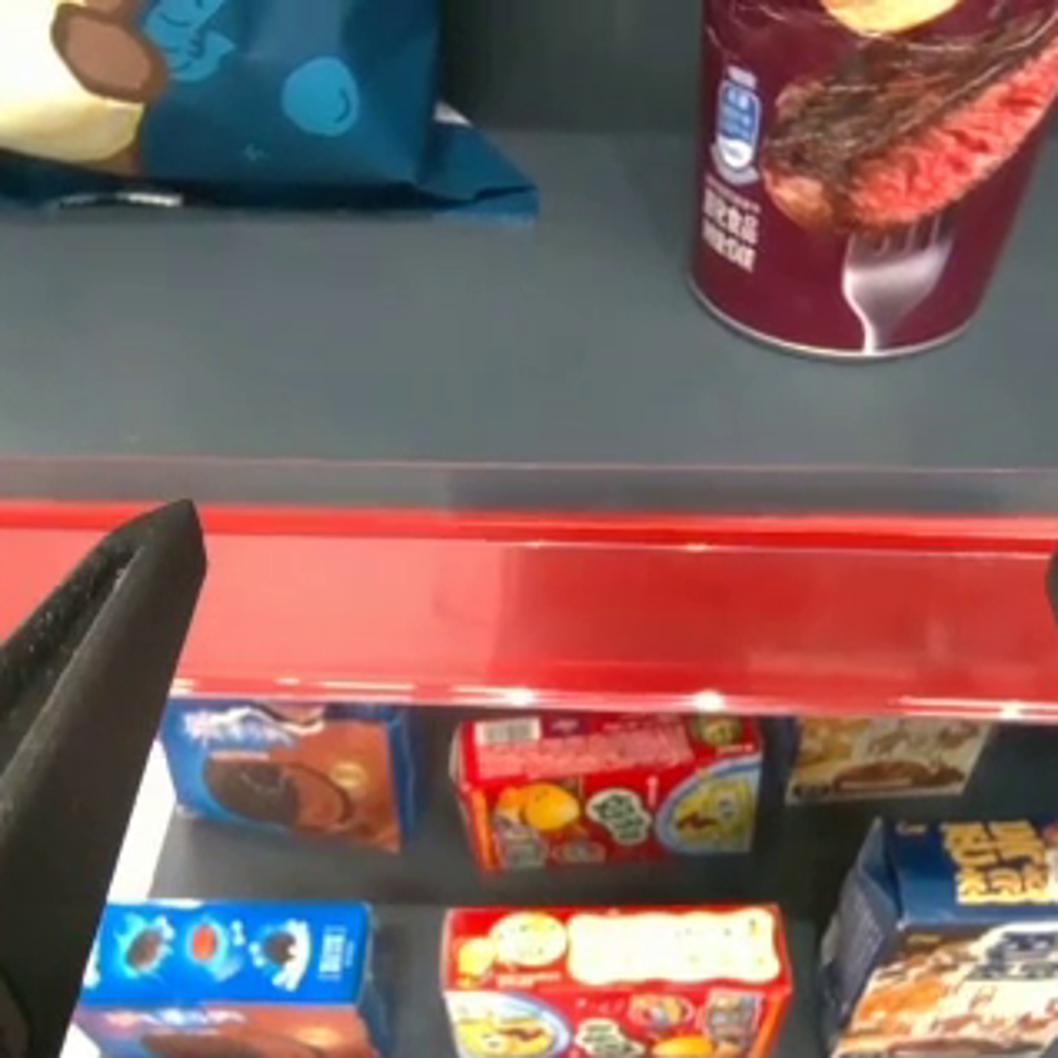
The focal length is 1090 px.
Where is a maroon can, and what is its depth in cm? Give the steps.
Pixel: (883, 98)
Edge pixels: (708, 166), (1027, 182)
Apparent size = √((1027 - 708)² + (182 - 166)²) = 319 px
Real size ≈ 6.1 cm
Distance from the camera = focal length · real size / apparent size = 1090 · 6.1 / 319 = 20.8 cm
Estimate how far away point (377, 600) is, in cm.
21.9
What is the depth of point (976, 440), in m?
0.217
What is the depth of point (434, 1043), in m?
0.500
